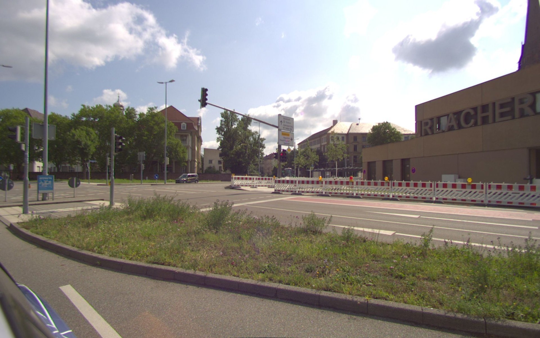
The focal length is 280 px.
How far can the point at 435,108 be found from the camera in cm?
2335

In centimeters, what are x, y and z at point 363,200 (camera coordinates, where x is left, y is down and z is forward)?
(-528, 169, 1514)

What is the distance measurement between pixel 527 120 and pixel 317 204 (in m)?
14.3

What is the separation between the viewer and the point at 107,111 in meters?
71.5

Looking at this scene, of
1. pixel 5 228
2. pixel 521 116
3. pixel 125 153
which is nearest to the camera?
pixel 5 228

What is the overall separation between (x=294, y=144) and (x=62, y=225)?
18.1 meters

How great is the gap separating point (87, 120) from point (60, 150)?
938cm

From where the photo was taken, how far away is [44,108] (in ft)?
47.0

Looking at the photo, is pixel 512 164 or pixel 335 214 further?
pixel 512 164

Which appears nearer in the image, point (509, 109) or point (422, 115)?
point (509, 109)

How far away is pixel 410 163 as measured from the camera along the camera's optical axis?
26736 mm

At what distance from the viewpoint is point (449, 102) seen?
2208 centimetres

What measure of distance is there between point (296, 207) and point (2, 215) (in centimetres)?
1080

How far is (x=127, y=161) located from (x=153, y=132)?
9.03 m

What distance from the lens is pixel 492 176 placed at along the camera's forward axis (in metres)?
18.6

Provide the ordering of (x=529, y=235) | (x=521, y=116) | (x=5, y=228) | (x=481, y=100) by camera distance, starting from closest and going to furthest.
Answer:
(x=529, y=235) < (x=5, y=228) < (x=521, y=116) < (x=481, y=100)

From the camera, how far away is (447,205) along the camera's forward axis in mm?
12365

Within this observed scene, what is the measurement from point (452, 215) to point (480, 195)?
11318mm

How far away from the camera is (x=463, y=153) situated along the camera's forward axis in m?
20.7

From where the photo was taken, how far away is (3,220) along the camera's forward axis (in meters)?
8.93

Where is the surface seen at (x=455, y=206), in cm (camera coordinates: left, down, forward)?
(-823, 161, 1219)

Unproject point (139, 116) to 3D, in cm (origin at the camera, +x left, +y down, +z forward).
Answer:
(3384, -1350, 7530)

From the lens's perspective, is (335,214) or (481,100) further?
(481,100)
